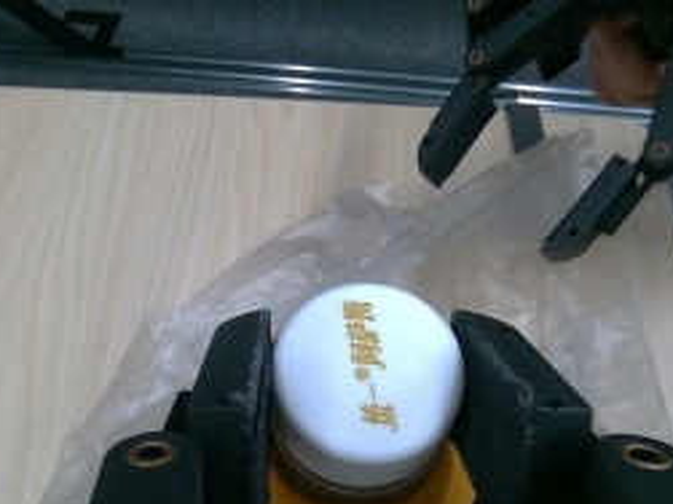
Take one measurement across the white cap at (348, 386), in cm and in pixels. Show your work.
Physical size ≈ 2.9 cm
Edges: (277, 386), (462, 386)
Apparent size = 462 − 277 = 185 px
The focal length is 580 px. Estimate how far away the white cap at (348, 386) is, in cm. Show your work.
Depth = focal length × physical size / apparent size = 580 × 2.9 / 185 = 9.1 cm
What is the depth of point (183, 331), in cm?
27.8
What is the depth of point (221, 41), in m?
1.369
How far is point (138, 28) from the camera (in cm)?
139.7
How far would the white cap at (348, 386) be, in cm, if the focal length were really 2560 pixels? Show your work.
Depth = focal length × physical size / apparent size = 2560 × 2.9 / 185 = 40.1 cm
